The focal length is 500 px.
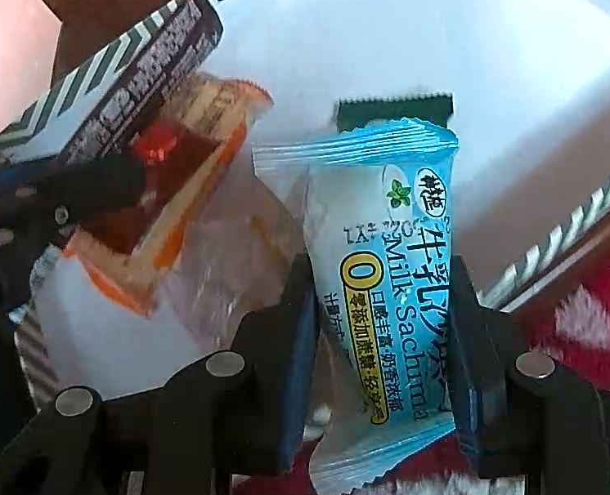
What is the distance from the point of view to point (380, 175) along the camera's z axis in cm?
10.5

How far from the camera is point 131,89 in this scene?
0.16m

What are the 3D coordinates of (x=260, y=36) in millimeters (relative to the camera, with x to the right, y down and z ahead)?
(-27, -116, 264)

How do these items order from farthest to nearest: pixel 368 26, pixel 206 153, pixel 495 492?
pixel 368 26, pixel 206 153, pixel 495 492

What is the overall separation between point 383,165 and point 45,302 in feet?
0.65

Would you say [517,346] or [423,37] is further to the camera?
[423,37]

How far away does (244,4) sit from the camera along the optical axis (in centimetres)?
26.9

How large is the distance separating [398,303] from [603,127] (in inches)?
5.93

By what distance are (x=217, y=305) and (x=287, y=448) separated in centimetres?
9.8

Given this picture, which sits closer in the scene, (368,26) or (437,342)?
(437,342)

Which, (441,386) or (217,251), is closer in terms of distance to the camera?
(441,386)

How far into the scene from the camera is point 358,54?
0.24 meters

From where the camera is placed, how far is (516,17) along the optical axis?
218 millimetres

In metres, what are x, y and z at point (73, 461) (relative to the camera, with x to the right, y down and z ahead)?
(-0.034, 0.033, 0.064)

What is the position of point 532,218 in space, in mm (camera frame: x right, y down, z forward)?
(88, -9, 183)

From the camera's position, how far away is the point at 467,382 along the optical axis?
0.08 metres

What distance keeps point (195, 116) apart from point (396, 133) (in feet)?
0.47

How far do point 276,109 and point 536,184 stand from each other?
0.13 meters

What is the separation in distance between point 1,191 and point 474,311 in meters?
0.14

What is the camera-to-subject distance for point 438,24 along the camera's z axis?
0.23 m

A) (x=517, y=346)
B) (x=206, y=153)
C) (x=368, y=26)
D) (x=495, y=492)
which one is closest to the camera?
(x=517, y=346)

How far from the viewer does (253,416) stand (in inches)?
3.07

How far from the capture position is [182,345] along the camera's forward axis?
209 millimetres
